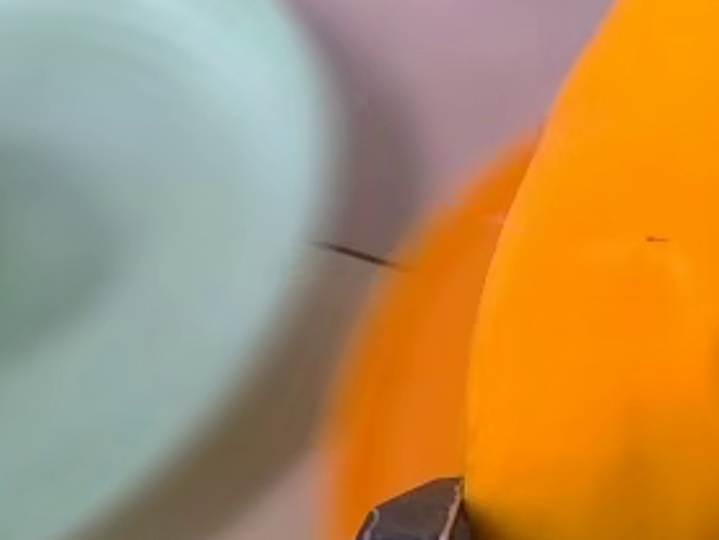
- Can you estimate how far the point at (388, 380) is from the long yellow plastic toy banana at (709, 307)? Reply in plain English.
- The actual distance between the long yellow plastic toy banana at (709, 307) and the point at (388, 380) is close to 0.106m.
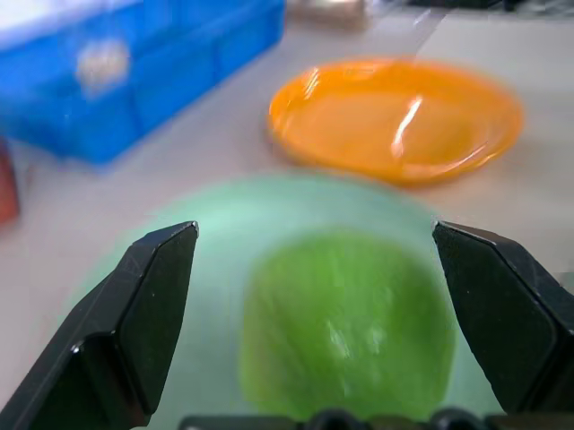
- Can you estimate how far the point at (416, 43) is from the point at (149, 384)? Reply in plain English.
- The actual distance between the point at (149, 384) and the point at (416, 43) is close to 0.523m.
